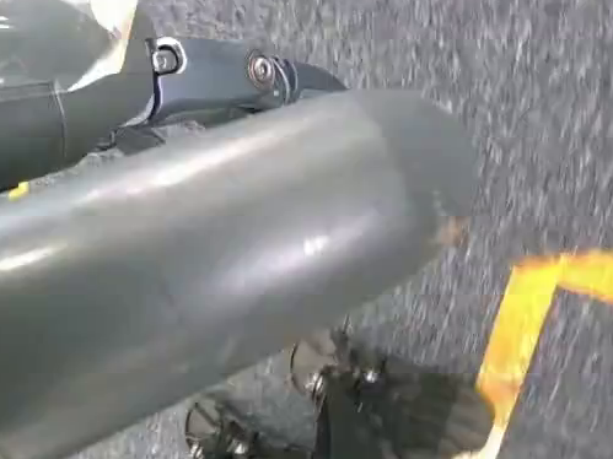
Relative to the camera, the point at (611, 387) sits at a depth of 367 mm.
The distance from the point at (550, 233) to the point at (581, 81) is 96 mm.
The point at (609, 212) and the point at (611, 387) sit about 116 mm from each other.
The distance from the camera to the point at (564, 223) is 362 mm.
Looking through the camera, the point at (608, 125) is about 349 mm away.
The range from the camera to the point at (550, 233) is 365 mm.
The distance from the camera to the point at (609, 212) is 356 mm.
